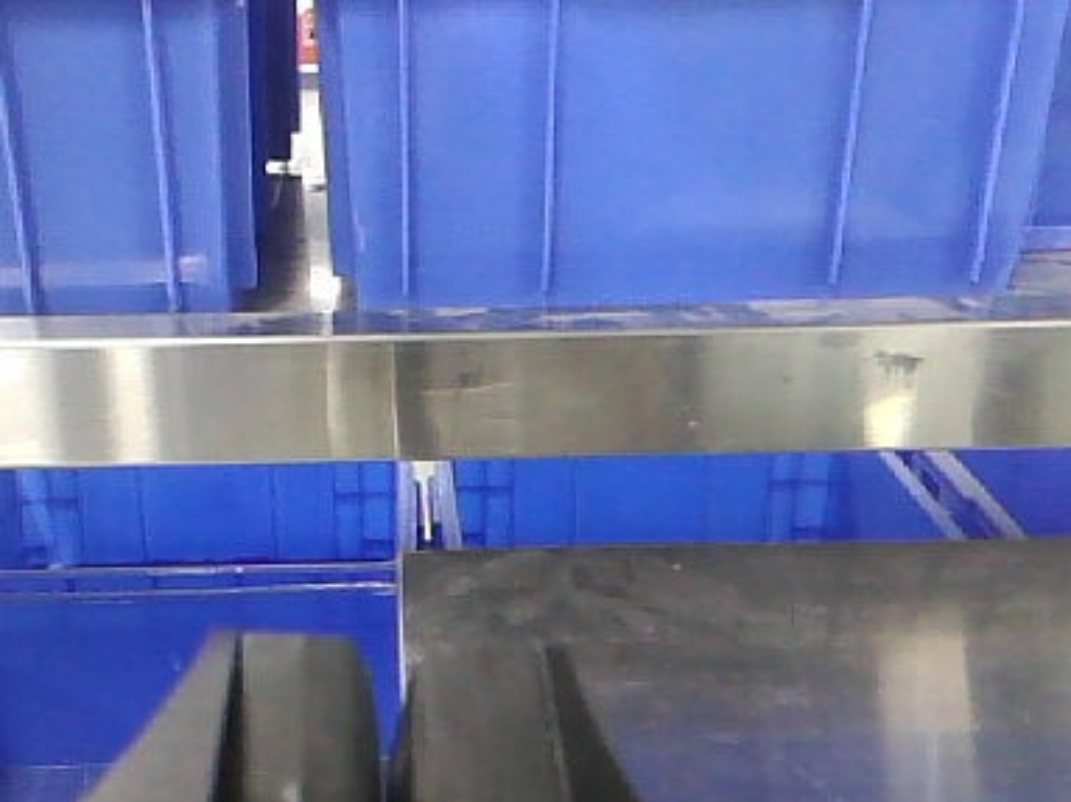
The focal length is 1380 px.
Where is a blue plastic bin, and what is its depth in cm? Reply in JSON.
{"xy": [583, 115], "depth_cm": 62.2}
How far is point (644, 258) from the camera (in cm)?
64.7
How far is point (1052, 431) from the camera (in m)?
0.601
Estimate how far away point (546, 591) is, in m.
0.595
